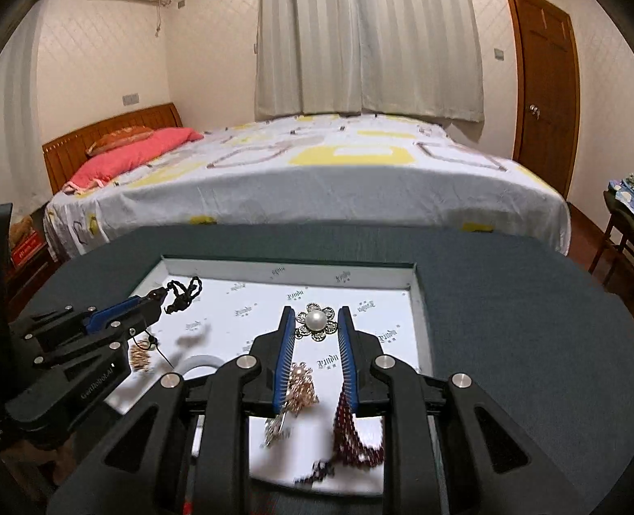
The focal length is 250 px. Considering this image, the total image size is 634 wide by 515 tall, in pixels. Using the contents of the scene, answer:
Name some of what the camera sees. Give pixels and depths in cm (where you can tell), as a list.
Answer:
- keyring charm (139, 355)
- pearl brooch (317, 320): 12.3 cm

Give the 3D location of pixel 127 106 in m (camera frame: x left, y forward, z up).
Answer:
(1.450, 1.233, 1.145)

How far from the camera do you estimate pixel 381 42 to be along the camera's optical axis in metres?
1.143

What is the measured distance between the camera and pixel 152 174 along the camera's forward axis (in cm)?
69.2

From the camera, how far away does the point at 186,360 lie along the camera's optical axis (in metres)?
0.195

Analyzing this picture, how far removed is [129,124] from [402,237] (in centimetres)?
199.9

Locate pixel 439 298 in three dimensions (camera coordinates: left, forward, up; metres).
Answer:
(-0.138, 0.255, -0.047)

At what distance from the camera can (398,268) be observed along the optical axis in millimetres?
248

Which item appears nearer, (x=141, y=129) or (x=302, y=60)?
(x=141, y=129)

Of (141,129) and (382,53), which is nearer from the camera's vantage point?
(141,129)

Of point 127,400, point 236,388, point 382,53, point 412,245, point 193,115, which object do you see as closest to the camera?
point 236,388

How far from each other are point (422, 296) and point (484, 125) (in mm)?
1907

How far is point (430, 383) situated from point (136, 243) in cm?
58.0

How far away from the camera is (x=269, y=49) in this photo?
4.246 ft

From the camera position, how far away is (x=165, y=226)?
51.5 centimetres

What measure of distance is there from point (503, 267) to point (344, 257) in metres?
0.240

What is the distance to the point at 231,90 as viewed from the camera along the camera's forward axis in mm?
1580

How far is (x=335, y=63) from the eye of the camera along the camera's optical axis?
130.4 cm
